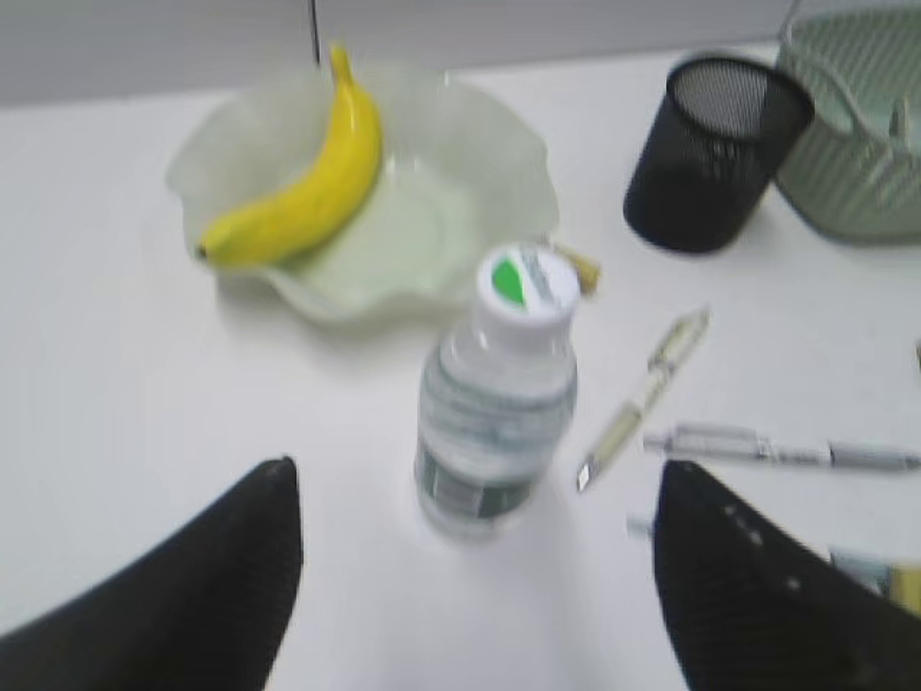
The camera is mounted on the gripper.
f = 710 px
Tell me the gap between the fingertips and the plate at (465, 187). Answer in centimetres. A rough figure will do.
36 centimetres.
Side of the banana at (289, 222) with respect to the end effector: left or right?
Left.
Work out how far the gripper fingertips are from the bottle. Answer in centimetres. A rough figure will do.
11 centimetres.
